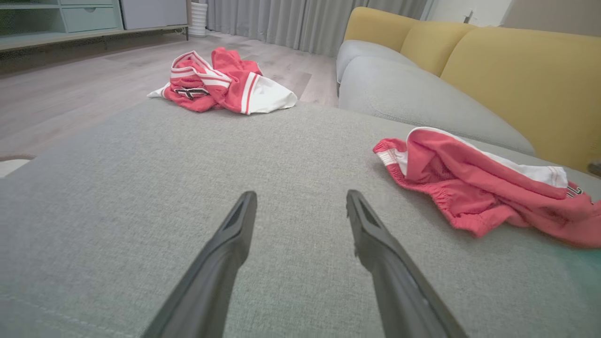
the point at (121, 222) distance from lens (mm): 189
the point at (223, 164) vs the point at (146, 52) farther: point at (146, 52)
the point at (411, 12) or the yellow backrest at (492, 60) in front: yellow backrest at (492, 60)
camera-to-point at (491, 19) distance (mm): 1590
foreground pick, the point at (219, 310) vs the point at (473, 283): point at (219, 310)
